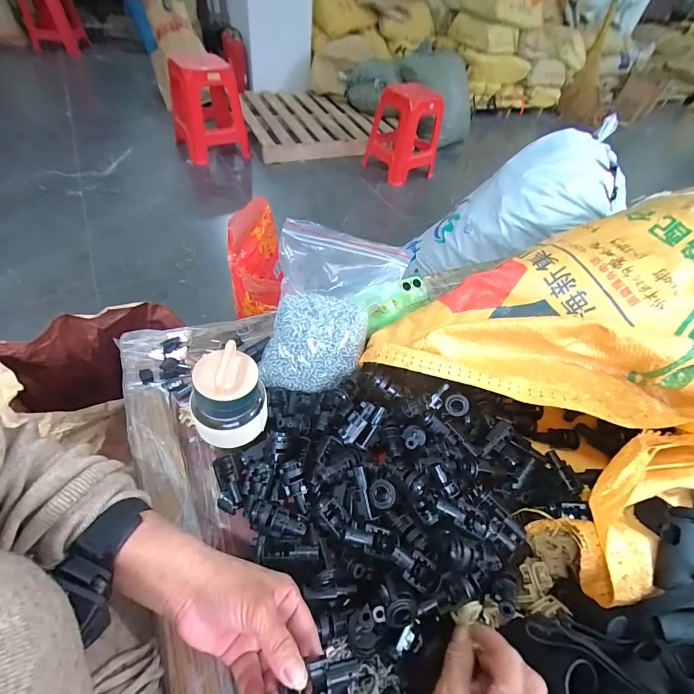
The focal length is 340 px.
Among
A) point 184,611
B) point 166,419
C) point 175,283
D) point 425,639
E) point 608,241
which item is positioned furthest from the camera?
point 175,283

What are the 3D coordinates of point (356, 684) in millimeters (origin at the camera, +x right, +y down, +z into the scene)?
(8, 283, 288)

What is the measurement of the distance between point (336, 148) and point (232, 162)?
74.2 cm

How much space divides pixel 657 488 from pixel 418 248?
0.98 m

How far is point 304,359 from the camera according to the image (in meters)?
0.40

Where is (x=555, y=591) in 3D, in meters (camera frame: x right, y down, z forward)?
(0.202, 0.237, 0.333)

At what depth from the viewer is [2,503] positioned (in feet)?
0.82

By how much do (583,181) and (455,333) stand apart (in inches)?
28.09

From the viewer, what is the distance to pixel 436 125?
206.6cm

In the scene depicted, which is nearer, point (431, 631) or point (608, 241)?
point (431, 631)

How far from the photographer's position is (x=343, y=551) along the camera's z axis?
1.054 ft

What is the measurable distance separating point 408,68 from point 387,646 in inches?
116.36

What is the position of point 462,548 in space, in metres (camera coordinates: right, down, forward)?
(0.103, 0.180, 0.306)

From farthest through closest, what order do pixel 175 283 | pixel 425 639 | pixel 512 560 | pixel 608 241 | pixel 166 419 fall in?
pixel 175 283 > pixel 608 241 > pixel 166 419 > pixel 512 560 > pixel 425 639

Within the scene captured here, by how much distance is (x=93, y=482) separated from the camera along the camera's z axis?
271 millimetres

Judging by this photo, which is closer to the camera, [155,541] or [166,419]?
[155,541]

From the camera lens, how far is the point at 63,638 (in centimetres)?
18.0

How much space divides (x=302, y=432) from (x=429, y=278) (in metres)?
0.35

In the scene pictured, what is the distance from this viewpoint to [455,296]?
48.6 cm

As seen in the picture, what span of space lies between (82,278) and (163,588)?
1.74 metres

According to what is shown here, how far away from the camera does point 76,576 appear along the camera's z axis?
0.812 feet

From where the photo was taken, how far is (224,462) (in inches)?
14.81

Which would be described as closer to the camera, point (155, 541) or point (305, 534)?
point (155, 541)
